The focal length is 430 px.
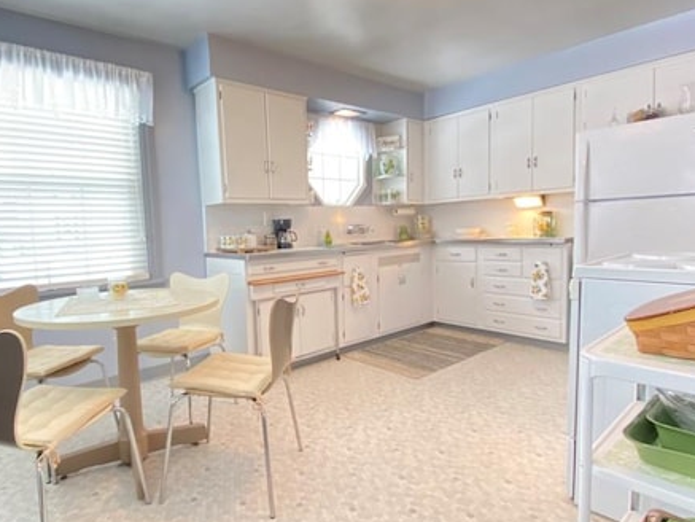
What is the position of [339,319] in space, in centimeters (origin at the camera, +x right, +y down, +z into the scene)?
(-10, 49, 362)

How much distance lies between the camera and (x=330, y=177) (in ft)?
14.5

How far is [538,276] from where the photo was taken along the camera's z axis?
3.94 metres

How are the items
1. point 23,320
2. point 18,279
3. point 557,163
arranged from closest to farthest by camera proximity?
point 23,320 → point 18,279 → point 557,163

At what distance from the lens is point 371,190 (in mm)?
4815

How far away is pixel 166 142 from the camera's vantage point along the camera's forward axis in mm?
3077

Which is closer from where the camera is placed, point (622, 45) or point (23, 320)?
point (23, 320)

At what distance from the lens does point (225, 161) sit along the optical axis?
10.2 ft

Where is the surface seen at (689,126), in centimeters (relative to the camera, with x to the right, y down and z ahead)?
(204, -82, 298)

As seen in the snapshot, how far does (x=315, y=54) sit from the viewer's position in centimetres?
347

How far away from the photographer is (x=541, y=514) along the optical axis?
1.71 m

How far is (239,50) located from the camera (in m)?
3.11

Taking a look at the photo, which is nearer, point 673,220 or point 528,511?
point 528,511

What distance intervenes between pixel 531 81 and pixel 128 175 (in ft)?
11.4

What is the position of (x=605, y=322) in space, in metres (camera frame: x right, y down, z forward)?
(0.87, 0.21, 1.65)

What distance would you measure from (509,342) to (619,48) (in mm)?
2455

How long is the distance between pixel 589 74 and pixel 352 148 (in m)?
2.05

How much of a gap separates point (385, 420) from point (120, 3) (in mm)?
2878

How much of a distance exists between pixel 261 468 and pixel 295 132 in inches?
102

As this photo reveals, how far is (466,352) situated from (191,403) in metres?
2.34

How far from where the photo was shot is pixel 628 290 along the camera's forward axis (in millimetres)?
1601

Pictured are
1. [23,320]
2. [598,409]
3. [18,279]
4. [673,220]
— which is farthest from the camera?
[673,220]

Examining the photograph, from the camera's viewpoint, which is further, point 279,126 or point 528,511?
point 279,126
